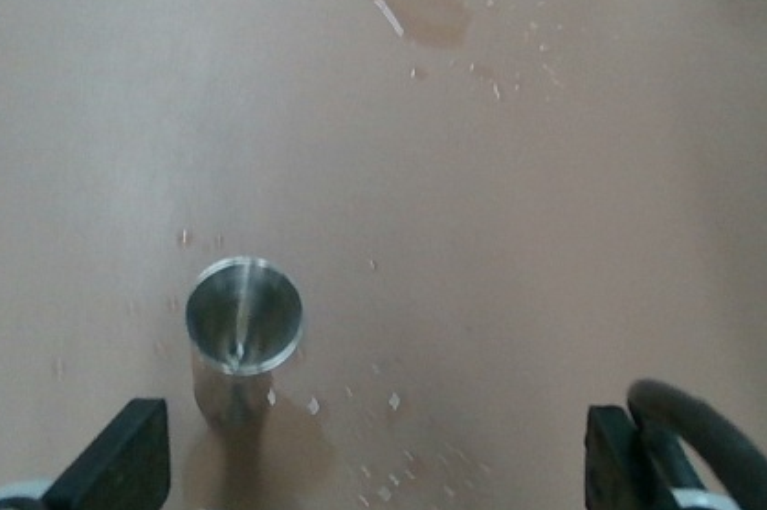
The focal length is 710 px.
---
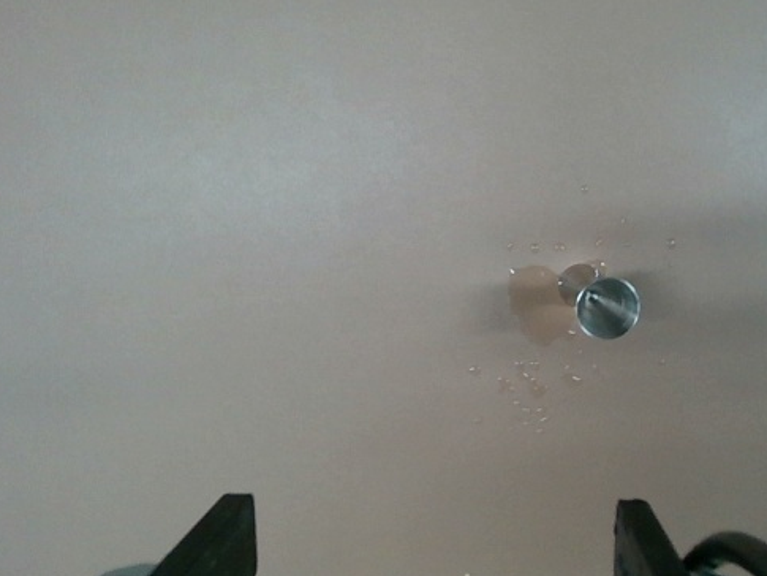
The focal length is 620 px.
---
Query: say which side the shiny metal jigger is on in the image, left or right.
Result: right
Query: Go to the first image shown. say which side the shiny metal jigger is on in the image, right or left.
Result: left
